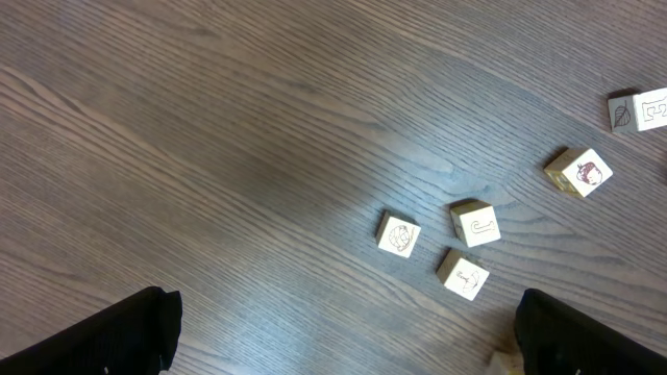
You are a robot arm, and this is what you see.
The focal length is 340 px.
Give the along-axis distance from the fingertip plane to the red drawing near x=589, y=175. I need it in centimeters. 18.6 cm
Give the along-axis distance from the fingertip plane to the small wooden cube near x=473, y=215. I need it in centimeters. 17.9 cm
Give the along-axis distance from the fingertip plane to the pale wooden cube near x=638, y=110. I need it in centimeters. 20.1 cm
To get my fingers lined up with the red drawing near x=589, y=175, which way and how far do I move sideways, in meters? right: 0.212 m
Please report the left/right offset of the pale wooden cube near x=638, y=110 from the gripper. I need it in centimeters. right: 24.6 cm
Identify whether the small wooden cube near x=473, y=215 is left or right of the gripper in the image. right
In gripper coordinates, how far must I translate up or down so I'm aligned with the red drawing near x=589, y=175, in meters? down: 0.041 m
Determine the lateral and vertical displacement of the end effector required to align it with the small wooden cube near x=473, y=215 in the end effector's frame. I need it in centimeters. right: 11.8 cm, down: 7.6 cm
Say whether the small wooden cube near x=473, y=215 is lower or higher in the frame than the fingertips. higher
